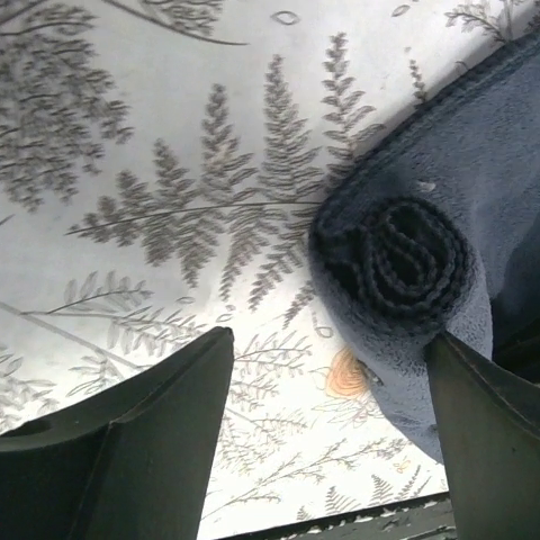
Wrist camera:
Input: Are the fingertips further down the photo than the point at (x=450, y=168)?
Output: Yes
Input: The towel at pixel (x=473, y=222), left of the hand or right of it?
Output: Right
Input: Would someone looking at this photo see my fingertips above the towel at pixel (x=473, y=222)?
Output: No
